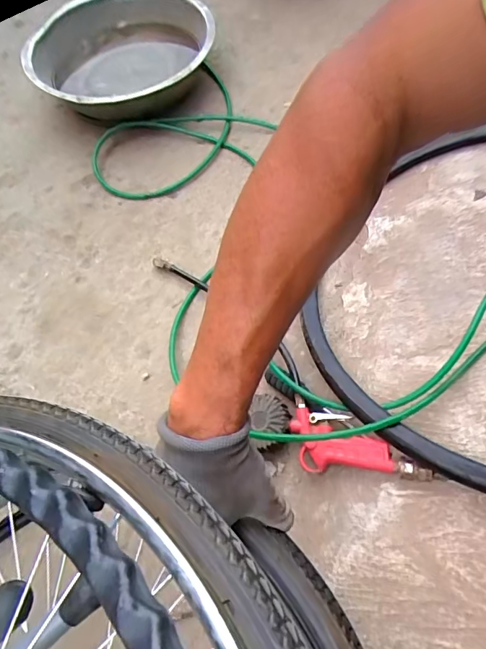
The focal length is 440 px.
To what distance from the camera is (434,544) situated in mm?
447

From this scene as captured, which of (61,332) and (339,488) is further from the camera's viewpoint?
(61,332)

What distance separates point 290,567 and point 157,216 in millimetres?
605

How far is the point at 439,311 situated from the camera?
0.589 metres

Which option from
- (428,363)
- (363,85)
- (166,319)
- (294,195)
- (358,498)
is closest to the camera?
(363,85)

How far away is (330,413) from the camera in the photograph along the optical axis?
0.539 meters

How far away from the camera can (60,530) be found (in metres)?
0.213

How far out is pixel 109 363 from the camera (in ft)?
2.168

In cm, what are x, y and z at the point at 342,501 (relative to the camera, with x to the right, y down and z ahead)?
(11.4, 20.2, 50.4)

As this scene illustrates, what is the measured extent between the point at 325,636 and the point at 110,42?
1.172 meters

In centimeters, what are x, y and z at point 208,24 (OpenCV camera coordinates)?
(-6.8, -59.2, 89.1)

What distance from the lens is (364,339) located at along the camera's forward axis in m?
0.608

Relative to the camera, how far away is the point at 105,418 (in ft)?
2.015

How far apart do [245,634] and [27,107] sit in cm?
109.0

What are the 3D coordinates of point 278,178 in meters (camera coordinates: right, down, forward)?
(0.021, -0.086, 0.264)

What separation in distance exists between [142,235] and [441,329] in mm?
492

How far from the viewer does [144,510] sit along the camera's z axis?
237 millimetres

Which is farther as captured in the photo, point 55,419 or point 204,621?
point 55,419

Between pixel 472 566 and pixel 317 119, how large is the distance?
433 millimetres

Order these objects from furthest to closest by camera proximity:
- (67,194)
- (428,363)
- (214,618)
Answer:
(67,194), (428,363), (214,618)

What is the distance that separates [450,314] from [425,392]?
12.9 centimetres

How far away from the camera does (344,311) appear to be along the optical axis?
65.3 cm
